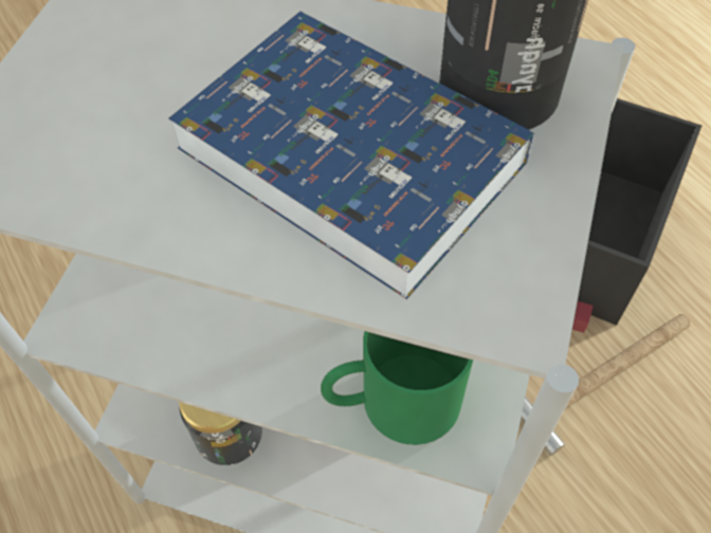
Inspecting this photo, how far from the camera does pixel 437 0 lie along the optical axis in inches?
66.28

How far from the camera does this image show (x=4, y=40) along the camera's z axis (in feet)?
5.376

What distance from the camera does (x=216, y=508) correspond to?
1.090 meters

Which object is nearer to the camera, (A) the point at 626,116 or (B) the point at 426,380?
(B) the point at 426,380

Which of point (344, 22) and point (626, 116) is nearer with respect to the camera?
point (344, 22)

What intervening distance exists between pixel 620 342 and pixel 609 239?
194mm

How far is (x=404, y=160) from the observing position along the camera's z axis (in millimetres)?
499

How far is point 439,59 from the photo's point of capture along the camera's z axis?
593 millimetres

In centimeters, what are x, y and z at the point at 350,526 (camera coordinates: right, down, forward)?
(-0.7, 35.8, 107.5)

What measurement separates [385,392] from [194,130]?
24.1 cm

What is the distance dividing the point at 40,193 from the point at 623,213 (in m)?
1.078

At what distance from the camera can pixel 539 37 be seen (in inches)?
18.89

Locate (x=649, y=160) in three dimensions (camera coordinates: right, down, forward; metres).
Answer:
(0.500, -0.181, 1.344)

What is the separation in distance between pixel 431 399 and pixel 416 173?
0.183 metres

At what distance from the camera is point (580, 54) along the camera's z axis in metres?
0.593

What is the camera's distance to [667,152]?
1314 mm

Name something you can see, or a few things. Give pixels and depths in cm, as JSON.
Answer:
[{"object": "book", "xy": [353, 148], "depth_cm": 50.5}, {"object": "cube", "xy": [582, 316], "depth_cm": 122.0}, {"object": "mug", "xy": [400, 404], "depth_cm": 59.8}]
